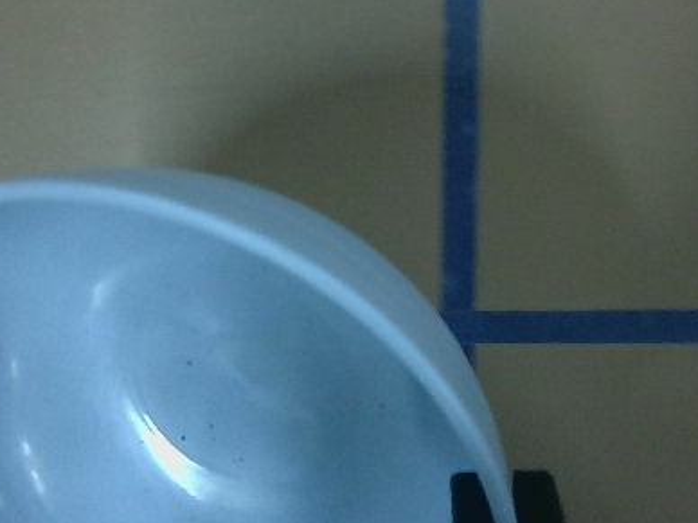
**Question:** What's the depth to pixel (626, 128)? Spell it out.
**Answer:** Eight inches.

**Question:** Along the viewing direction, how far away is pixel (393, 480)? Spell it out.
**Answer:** Eight inches.

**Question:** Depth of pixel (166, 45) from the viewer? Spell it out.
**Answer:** Nine inches.

